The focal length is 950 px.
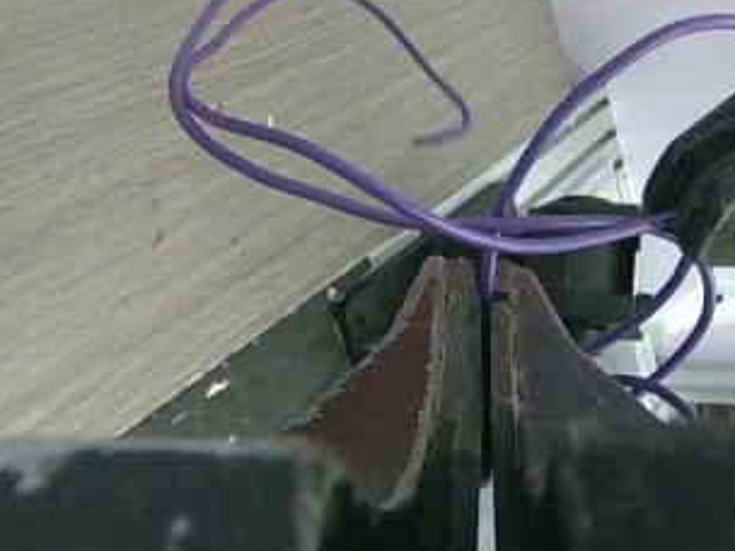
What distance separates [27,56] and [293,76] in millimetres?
155

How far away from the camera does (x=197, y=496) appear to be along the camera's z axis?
35 millimetres

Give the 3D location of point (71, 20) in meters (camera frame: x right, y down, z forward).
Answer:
(-0.125, -0.109, 0.413)

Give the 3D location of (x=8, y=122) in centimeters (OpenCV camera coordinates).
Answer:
(-14.1, -6.2, 39.3)

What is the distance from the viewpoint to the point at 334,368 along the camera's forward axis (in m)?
0.542

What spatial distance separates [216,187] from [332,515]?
0.448 meters

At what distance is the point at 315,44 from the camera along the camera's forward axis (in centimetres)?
53.1

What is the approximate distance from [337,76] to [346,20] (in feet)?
0.119

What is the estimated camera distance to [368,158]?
0.568m

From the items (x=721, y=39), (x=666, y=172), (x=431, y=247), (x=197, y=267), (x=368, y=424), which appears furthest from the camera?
(x=721, y=39)

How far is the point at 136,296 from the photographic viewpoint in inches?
17.35

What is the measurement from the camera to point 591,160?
0.800 metres

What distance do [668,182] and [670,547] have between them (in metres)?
0.104

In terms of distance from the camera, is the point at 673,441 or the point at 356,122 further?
the point at 356,122

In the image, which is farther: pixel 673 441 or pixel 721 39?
pixel 721 39

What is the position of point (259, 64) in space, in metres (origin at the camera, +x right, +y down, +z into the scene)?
(-0.056, -0.111, 0.498)

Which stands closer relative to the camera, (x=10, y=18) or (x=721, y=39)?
(x=10, y=18)

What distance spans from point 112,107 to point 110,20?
39mm

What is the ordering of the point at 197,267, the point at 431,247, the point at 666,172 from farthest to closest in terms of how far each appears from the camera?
the point at 431,247 > the point at 197,267 > the point at 666,172

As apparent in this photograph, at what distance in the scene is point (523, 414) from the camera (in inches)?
3.36

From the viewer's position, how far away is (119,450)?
37mm

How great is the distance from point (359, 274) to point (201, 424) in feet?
0.440

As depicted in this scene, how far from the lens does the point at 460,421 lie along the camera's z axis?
0.286ft
